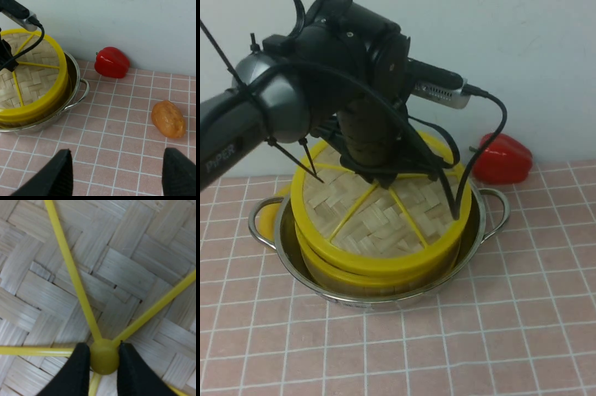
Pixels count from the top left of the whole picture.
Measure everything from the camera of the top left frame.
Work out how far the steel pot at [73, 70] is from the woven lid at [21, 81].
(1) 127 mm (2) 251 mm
1
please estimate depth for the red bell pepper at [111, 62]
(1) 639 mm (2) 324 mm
1
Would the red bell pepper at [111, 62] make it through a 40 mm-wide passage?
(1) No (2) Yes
1
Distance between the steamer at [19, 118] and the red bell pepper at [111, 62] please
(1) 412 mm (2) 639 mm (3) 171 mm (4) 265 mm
4
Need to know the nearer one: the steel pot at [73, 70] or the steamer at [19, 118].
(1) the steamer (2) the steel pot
1
